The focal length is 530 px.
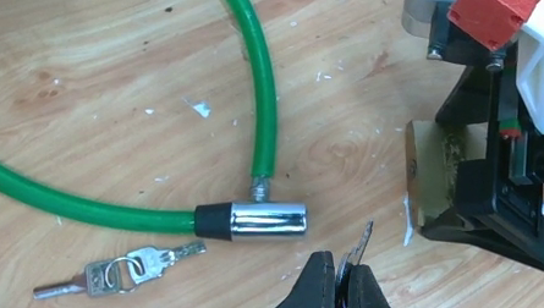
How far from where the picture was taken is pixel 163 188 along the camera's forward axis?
0.980 feet

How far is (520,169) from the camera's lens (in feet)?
0.615

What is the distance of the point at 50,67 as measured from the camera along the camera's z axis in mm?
313

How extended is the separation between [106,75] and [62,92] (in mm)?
25

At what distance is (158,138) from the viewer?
307 mm

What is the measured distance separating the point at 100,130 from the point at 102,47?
5.0 centimetres

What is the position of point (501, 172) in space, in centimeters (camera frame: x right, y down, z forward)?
(8.6, 0.7, 18.8)

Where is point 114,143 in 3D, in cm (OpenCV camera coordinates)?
(-8.4, -0.5, 30.4)

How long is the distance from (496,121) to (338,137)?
5.24 inches

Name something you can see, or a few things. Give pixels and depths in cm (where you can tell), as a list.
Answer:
- key (362, 246)
- green cable lock (265, 93)
- table (62, 70): 31.4 cm

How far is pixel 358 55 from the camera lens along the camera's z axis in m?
0.338

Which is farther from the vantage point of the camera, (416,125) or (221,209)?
(416,125)

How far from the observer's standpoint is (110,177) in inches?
11.72

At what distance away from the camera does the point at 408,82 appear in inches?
13.24

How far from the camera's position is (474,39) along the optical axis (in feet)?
0.574

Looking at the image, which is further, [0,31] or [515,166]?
[0,31]

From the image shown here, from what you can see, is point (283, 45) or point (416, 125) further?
point (283, 45)

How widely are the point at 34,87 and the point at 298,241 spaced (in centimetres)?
16.6
